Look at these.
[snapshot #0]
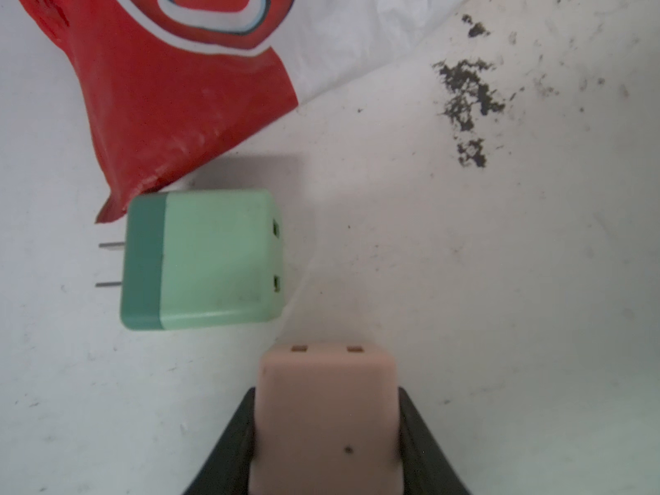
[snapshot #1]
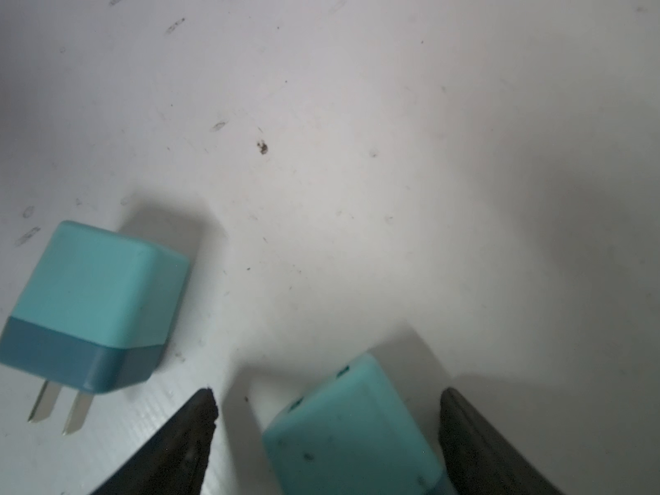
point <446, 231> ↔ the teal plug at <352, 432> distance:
76 millimetres
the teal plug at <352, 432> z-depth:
76 millimetres
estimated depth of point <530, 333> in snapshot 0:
102 millimetres
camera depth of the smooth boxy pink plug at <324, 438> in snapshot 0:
74 millimetres
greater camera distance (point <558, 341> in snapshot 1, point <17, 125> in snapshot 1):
point <17, 125> in snapshot 1
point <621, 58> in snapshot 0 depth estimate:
117 millimetres
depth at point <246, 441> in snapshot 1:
100 millimetres
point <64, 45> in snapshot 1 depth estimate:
139 millimetres
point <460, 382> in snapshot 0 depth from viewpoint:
100 millimetres
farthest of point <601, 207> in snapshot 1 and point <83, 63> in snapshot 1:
point <83, 63> in snapshot 1
